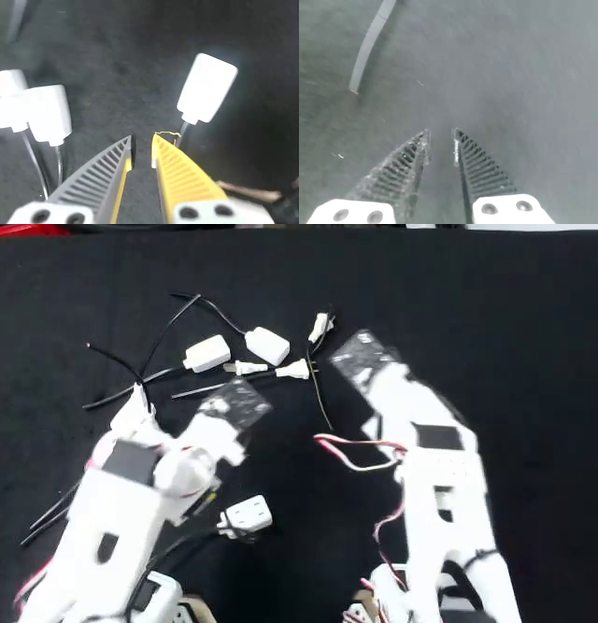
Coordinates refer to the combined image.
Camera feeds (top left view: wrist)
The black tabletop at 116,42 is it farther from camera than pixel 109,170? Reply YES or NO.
YES
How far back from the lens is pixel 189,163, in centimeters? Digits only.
10.5
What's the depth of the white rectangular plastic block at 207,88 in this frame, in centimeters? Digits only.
17.7
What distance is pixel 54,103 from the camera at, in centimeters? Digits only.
18.8
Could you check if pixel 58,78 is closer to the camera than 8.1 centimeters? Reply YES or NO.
NO
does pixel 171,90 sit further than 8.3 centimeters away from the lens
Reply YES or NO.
YES
